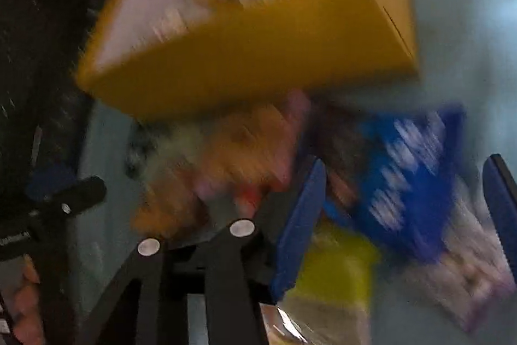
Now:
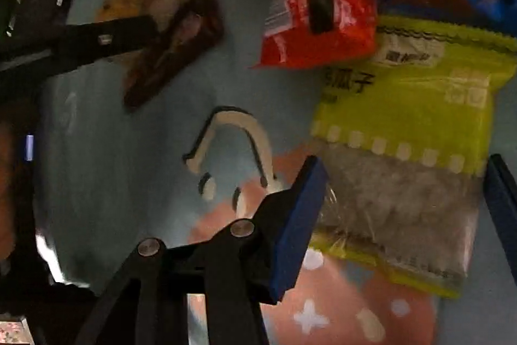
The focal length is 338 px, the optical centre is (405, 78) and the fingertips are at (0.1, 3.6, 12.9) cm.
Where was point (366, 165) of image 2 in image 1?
[307, 309]
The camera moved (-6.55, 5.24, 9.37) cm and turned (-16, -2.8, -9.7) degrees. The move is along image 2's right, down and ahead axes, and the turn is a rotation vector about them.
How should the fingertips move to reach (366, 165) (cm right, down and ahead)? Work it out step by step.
Match in image 1: (307, 309)
Lens distortion: too large to triangulate
Depth by eye ≈ 12.4 cm
Right of the camera = (x - centre x) · depth / focal length = (366 - 405) · 12.4 / 338 = -1.4 cm
Down from the camera = (y - centre y) · depth / focal length = (165 - 78) · 12.4 / 338 = 3.2 cm
From the fingertips = (right, down, depth) - fingertips = (-1.4, 3.2, 12.4) - (0.1, 3.6, 12.9) = (-1.5, -0.4, -0.5) cm
If I closed now, would that point be between the fingertips? yes
